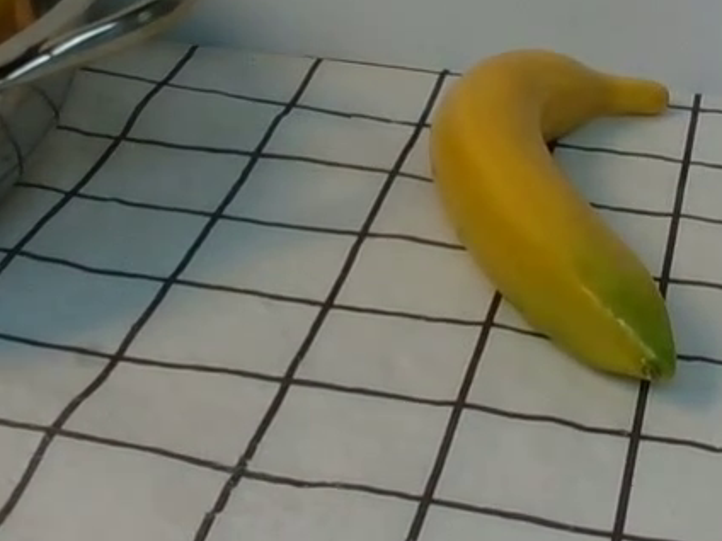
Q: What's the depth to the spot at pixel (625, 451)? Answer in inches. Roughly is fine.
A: 16
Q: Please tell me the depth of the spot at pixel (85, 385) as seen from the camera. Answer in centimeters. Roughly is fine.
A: 43
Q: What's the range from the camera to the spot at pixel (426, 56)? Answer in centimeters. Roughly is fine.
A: 60
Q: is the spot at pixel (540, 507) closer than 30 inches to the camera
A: yep
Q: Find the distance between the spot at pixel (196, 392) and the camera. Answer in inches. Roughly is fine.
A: 17
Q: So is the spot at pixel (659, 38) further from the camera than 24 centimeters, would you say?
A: yep
